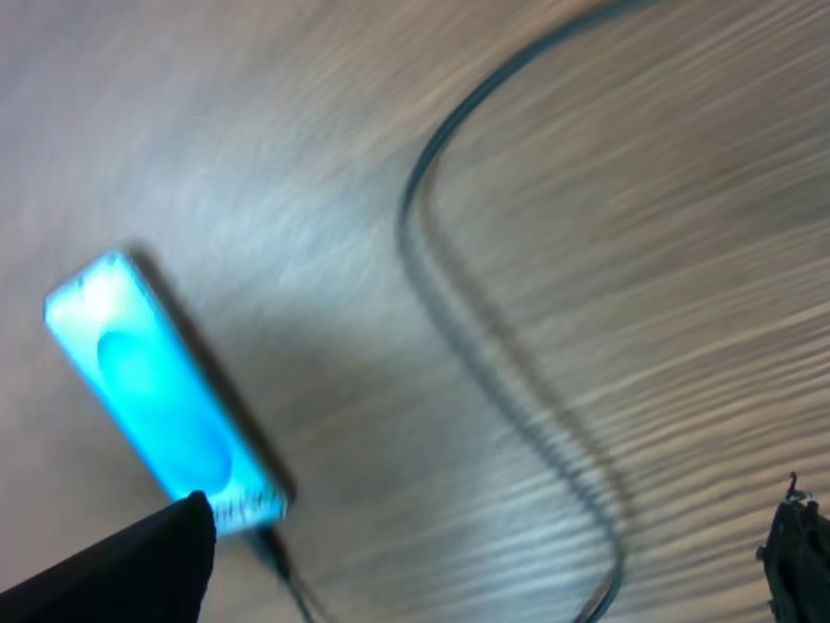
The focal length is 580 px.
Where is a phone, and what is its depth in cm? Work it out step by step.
Pixel: (116, 327)
Edges: (79, 272), (262, 525)
Apparent size = √((262 - 79)² + (525 - 272)²) = 312 px
True size ≈ 14.8 cm
Depth = focal length × true size / apparent size = 580 × 14.8 / 312 = 27.5 cm
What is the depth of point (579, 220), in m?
0.205
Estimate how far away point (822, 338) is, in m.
0.197
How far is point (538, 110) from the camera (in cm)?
19.7
